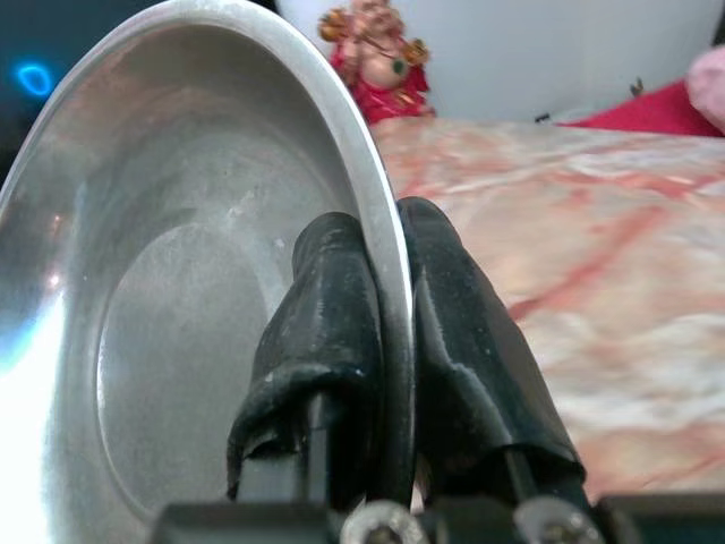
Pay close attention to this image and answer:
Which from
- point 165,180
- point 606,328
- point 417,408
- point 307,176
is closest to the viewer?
point 417,408

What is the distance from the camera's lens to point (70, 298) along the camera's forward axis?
0.572ft

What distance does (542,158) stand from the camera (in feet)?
1.954

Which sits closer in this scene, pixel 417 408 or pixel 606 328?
pixel 417 408

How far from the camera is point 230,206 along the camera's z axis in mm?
133

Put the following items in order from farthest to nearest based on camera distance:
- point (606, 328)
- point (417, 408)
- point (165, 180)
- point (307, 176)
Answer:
point (606, 328)
point (165, 180)
point (307, 176)
point (417, 408)

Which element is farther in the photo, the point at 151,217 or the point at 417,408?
the point at 151,217

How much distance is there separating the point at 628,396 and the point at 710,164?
13.74 inches

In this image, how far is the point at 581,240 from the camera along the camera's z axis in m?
0.411

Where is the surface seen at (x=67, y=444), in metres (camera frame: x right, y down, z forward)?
(-0.105, 0.064, 0.161)

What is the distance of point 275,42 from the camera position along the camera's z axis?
91 mm

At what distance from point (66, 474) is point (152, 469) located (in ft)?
0.156

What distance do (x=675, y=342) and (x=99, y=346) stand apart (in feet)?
1.022

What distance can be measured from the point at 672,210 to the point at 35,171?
477mm

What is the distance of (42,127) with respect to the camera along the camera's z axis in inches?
6.38

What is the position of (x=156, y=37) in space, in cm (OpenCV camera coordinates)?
(-5.5, -6.1, 12.1)

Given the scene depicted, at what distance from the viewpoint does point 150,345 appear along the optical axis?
0.471 feet

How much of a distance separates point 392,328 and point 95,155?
14.7cm

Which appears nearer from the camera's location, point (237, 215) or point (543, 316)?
point (237, 215)

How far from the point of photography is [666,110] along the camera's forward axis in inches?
31.98

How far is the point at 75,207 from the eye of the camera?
0.559 feet

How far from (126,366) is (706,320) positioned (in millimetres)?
328

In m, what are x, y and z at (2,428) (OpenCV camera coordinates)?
(-0.130, 0.059, 0.165)
